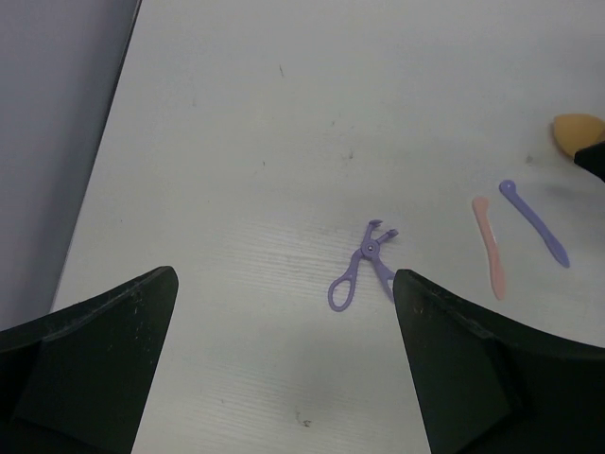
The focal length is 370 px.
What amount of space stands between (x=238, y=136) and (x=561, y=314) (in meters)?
0.378

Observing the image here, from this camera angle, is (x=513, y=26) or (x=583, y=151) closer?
(x=583, y=151)

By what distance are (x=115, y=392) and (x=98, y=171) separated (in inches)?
15.02

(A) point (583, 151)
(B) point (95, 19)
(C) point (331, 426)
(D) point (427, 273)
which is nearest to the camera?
(A) point (583, 151)

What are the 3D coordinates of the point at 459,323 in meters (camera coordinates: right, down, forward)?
(0.040, 0.022, 0.090)

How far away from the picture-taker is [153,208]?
0.404 metres

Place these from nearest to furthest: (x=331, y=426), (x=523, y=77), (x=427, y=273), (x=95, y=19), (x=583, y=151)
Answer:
(x=583, y=151) → (x=331, y=426) → (x=427, y=273) → (x=523, y=77) → (x=95, y=19)

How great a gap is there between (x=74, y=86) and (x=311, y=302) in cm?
36.7

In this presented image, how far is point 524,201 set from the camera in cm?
37.9

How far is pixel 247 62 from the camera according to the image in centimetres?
43.3

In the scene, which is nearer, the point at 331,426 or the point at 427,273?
the point at 331,426

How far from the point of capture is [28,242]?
0.395m

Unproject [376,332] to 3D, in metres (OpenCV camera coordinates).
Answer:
(0.077, 0.097, 0.364)

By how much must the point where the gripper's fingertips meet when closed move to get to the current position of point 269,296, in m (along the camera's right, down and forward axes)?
(-0.023, 0.047, 0.228)

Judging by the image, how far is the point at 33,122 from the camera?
377 mm

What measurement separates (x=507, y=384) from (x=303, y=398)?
316 millimetres

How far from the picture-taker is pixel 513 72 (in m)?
0.409

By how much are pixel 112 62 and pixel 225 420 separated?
1.470 feet

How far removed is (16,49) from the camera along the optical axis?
0.346m

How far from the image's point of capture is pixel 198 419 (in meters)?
0.358

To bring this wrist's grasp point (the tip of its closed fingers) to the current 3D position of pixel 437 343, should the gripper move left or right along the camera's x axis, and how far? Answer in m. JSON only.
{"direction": "right", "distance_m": 0.045}

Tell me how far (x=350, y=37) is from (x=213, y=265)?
1.005 ft

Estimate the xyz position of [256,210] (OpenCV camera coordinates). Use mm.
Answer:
(-44, -25, 396)

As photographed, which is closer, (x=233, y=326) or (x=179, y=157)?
(x=233, y=326)

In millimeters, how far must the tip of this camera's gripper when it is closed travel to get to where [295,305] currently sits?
231

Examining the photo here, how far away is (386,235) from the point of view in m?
0.379

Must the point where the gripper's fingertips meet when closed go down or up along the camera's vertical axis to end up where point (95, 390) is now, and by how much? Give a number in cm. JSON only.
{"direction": "down", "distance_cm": 2.2}
